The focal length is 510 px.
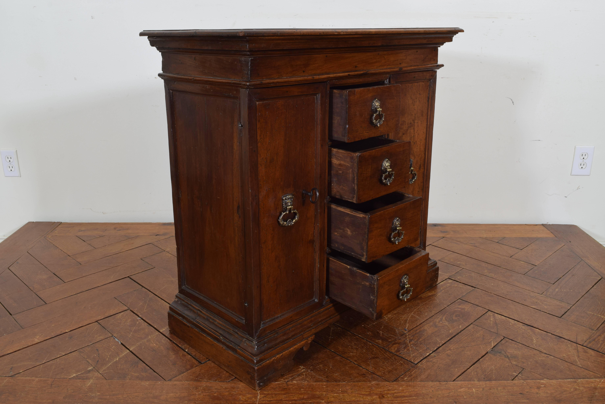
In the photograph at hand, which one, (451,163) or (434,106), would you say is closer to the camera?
(434,106)

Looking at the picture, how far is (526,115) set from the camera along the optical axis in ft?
7.48

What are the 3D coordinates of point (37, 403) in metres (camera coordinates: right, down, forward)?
(-0.63, 0.48, 1.21)

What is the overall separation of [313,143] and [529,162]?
4.91 feet

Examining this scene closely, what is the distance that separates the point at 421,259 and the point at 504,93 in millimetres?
1135

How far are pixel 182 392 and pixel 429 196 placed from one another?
159 centimetres

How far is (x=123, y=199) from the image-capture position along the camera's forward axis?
2.41 meters

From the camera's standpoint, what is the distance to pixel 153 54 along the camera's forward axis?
2197mm

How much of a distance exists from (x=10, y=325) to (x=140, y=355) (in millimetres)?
465

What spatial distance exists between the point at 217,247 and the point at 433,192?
1.39 m

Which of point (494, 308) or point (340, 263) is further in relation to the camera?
point (494, 308)

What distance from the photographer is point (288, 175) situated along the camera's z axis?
1223 mm

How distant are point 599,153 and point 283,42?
1864 millimetres

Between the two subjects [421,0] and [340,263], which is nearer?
[340,263]

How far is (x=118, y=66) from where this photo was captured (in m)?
2.21

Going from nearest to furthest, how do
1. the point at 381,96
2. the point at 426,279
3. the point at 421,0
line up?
the point at 381,96
the point at 426,279
the point at 421,0

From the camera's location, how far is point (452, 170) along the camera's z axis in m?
2.37

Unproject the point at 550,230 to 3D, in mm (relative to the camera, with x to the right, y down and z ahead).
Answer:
(1129, 130, 2324)

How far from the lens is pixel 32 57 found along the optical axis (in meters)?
2.20

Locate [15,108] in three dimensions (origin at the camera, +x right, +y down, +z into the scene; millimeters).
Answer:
(-1271, -415, 2262)

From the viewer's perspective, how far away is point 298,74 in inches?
45.7

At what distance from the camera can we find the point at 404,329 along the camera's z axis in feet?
5.04

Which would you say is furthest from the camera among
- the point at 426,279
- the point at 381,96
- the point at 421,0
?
the point at 421,0
